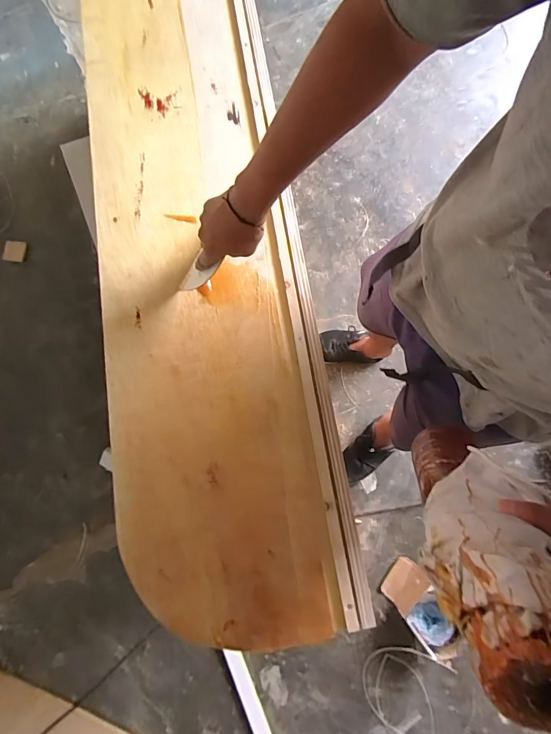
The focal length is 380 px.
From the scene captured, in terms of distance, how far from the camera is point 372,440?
1.197 m

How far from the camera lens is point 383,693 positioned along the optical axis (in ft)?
4.063

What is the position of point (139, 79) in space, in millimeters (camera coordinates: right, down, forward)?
(-242, -518, 596)

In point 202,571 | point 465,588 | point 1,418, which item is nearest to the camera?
point 465,588

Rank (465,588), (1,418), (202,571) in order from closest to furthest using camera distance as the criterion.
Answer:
(465,588) < (202,571) < (1,418)

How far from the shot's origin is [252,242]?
1.502ft

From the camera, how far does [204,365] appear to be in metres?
0.576

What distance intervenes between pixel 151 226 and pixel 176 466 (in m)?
0.369

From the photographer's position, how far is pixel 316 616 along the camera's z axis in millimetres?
569

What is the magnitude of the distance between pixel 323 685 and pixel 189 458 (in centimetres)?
103.8

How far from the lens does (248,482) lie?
57.3cm

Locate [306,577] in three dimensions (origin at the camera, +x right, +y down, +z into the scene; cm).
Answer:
(4.2, 26.5, 56.8)

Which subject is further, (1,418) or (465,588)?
(1,418)

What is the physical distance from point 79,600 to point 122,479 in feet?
3.097

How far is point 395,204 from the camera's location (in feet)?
4.403

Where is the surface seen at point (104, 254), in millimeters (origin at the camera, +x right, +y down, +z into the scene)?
(-275, -191, 590)

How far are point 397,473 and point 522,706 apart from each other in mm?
1019

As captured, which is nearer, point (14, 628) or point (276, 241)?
point (276, 241)

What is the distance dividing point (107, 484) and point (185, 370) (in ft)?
2.862

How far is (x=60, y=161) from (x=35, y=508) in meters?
1.158

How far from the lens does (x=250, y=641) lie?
568mm

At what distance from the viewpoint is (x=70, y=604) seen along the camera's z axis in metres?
1.268

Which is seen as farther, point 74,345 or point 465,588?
point 74,345
